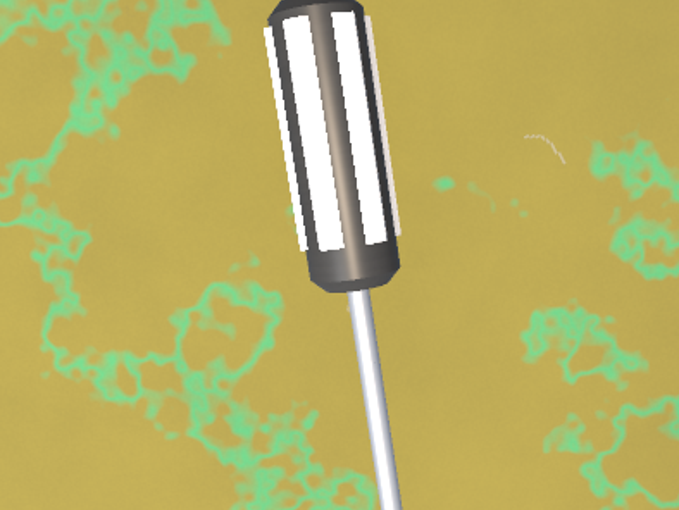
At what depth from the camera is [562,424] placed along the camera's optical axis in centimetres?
19.5

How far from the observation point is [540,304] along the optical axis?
0.630 ft

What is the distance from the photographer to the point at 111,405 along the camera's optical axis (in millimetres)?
200

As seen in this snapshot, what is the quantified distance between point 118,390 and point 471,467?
88mm

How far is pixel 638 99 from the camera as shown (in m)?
0.185

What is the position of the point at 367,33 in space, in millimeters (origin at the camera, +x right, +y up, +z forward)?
(6, 46, 175)

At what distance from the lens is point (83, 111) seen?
0.631ft

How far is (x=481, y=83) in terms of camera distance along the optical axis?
187 mm

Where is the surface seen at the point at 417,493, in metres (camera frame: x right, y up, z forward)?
(0.020, -0.060, 0.199)

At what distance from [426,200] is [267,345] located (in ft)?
0.168

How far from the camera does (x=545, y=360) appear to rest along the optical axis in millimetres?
194

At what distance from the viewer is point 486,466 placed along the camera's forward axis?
19.8 cm

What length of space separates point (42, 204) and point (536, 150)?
0.377ft
